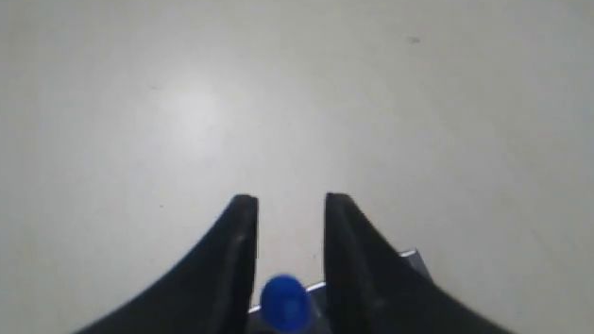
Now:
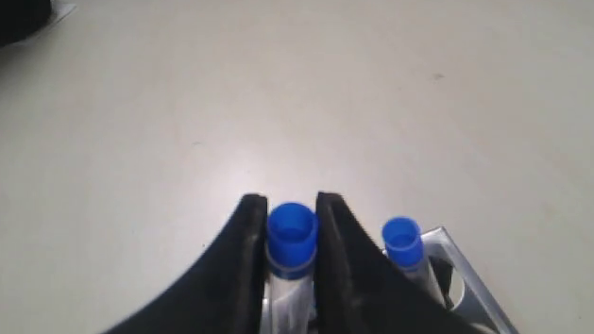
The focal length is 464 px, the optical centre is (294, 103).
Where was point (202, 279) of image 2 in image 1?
on the gripper
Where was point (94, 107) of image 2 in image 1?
[41, 23]
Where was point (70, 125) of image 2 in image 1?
[12, 42]
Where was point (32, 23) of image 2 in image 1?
out of view
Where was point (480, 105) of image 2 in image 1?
[452, 78]
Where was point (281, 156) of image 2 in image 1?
[247, 110]
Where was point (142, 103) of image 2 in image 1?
[96, 26]
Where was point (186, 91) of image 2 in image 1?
[147, 19]
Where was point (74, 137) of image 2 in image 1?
[17, 57]
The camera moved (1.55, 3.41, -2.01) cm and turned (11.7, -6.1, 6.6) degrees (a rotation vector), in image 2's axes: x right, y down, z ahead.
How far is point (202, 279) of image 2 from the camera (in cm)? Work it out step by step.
Match in image 1: it moves with the camera, so can't triangulate
Estimated depth ≈ 7.8 cm
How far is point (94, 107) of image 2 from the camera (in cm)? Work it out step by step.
Match in image 1: (41, 23)
Lens distortion: small
Without the rotation = (41, 23) rotated by (-11.7, 6.1, -6.6) degrees = (102, 145)
Parallax in y = 145 - 107 = 38 px
Pixels from centre = 145 - 103 = 42 px
Depth = (focal length · move down - pixels from centre · move ahead) / parallax = (464 · 3.41 - 42 · (-2.01)) / 38 = (1582.24 - (-84.42)) / 38 = 1666.66 / 38 = 43.9 cm
